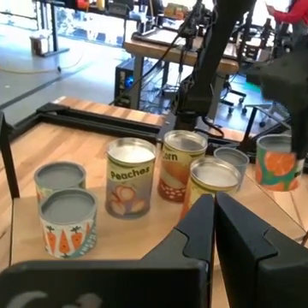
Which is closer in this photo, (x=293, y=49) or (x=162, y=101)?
(x=293, y=49)

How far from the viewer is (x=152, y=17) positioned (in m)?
3.655

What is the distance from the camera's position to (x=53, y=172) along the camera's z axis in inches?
15.73

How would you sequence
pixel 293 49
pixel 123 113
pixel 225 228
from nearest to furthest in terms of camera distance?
pixel 225 228, pixel 293 49, pixel 123 113

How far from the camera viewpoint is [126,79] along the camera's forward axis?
276.6 centimetres

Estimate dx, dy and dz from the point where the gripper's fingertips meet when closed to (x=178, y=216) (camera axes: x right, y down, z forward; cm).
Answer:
(1.4, 7.6, 31.4)

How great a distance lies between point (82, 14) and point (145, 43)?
332.0 centimetres

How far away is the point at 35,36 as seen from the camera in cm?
440.7

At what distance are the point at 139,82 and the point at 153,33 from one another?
0.548 meters

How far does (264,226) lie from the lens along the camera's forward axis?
72 millimetres

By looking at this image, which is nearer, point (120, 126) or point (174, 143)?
point (174, 143)

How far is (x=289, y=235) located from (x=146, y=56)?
1.764m

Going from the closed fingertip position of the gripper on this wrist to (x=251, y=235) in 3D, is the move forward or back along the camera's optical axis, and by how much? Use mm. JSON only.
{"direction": "back", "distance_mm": 40}

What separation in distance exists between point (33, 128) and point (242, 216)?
0.707m

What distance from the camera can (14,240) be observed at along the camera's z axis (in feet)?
1.182

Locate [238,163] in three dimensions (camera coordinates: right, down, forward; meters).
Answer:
(0.149, 0.017, 0.477)

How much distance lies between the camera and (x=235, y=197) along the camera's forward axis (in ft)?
1.568

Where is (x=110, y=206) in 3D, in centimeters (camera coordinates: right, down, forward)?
(-6.2, 7.6, 40.9)

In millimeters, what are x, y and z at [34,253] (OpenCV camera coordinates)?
(-141, 119, 346)

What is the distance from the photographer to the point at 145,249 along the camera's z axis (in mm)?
364

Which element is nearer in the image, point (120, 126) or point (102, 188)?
point (102, 188)

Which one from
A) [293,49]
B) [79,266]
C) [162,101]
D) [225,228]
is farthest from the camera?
[162,101]

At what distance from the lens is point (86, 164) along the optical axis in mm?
597

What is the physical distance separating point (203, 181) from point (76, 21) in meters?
5.183

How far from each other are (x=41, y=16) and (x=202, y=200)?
5351mm

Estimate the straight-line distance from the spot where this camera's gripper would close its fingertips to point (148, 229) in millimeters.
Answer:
301

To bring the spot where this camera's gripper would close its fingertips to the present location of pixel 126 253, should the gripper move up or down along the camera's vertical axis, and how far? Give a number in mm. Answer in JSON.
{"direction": "down", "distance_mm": 106}
